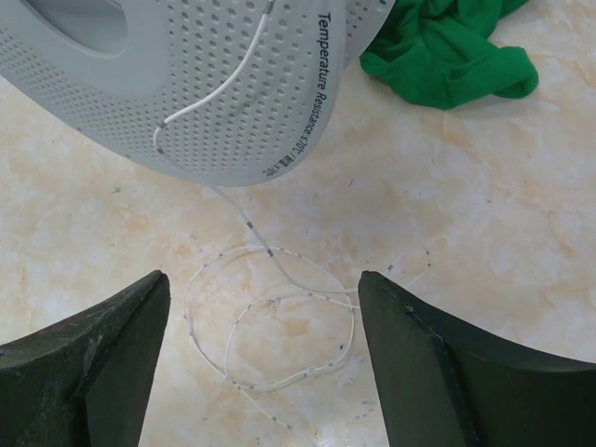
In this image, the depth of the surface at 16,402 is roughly 0.058 meters.
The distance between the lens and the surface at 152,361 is 0.127 meters.
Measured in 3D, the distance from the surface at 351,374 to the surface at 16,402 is 0.277 meters.
